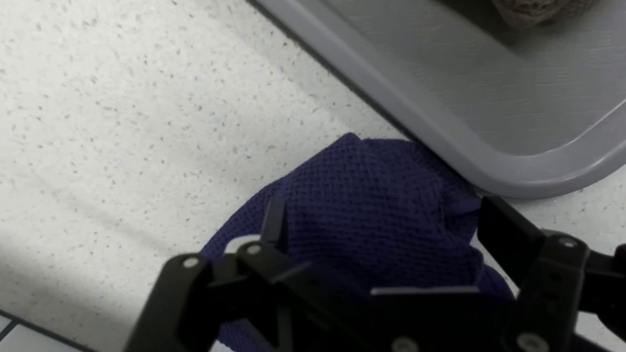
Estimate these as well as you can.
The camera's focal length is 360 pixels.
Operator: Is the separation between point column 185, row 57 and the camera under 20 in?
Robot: yes
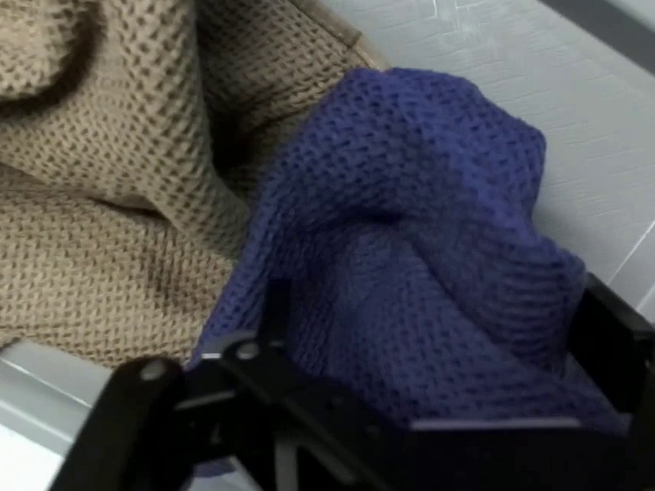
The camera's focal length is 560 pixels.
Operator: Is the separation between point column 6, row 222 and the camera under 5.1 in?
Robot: no
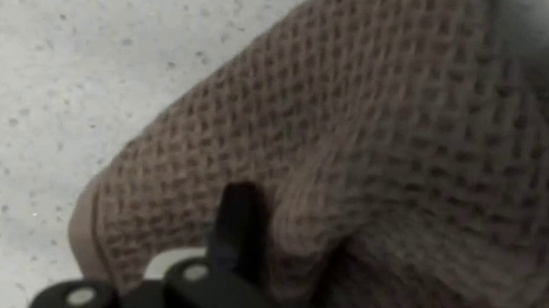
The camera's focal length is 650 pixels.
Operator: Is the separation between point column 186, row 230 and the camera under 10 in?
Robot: yes
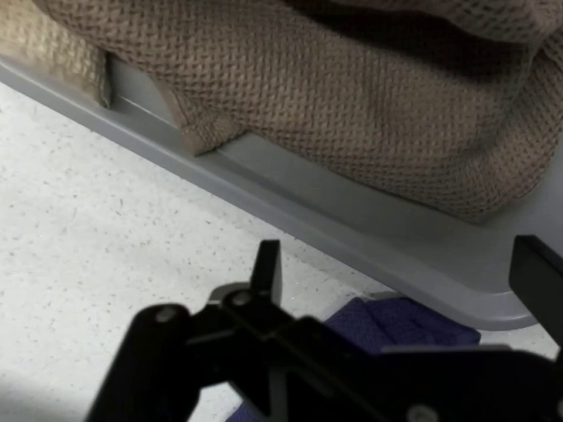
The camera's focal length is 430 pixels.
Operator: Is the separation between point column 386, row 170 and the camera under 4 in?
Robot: no
